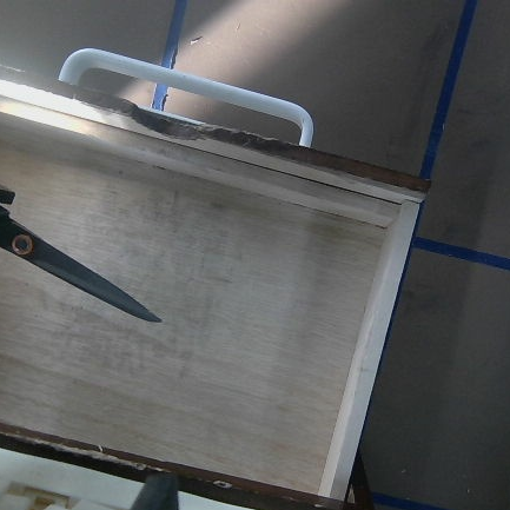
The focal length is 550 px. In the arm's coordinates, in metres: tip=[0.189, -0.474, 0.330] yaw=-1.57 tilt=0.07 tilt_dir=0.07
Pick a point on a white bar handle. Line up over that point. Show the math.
White bar handle: at (84, 59)
Spot straight below the gripper: (322, 359)
Offset right in the image ~ -0.146 m
Offset up in the image ~ 0.196 m
Image right, in the arm's axes = (cos(yaw), sin(yaw)) = (cos(-1.57), sin(-1.57)) = (0.001, -1.000)
Image up, in the arm's axes = (-sin(yaw), cos(yaw)) = (1.000, 0.001)
Move = offset right * image right + offset up * image up = -0.146 * (0.001, -1.000) + 0.196 * (1.000, 0.001) = (0.196, 0.146) m
New position = tip + move = (0.189, -0.474) + (0.196, 0.146) = (0.385, -0.328) m
Length of the move = sqrt(0.196**2 + 0.146**2) = 0.244 m
Lined up to begin with (within 0.02 m)? 0.244 >= 0.02, so no
